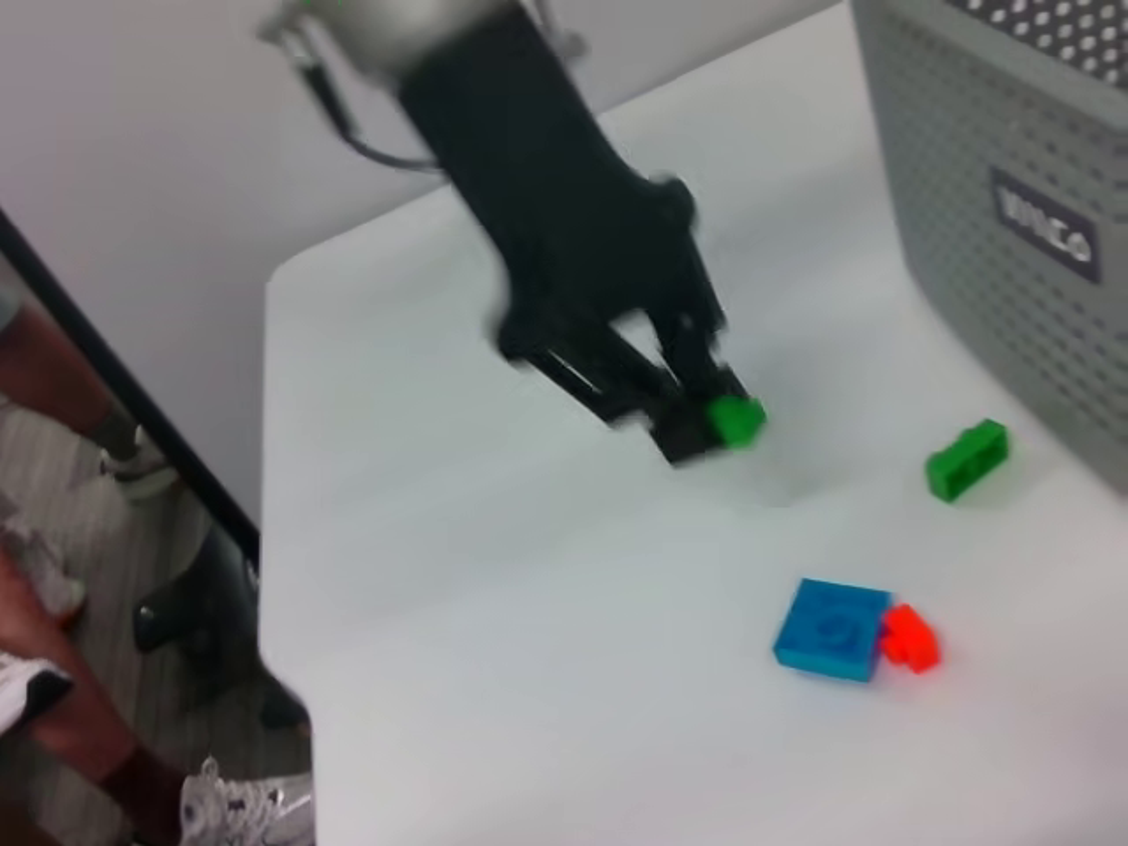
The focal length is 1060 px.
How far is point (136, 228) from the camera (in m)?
0.743
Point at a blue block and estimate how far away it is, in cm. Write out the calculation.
Position in the image: (832, 626)
Opposite edges: (786, 617), (879, 639)
Size in the image = √((879 − 786)² + (639 − 617)²) = 96 px
Actual size ≈ 3.1 cm
Depth = focal length × actual size ÷ size in the image = 1060 × 3.1 ÷ 96 = 34.2 cm
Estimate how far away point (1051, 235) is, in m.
0.322
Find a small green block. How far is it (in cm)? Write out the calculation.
Position in the image: (980, 448)
Opposite edges: (931, 487), (1006, 429)
Size in the image = √((1006 − 931)² + (487 − 429)²) = 95 px
Actual size ≈ 3.4 cm
Depth = focal length × actual size ÷ size in the image = 1060 × 3.4 ÷ 95 = 37.9 cm
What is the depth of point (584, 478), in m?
0.478
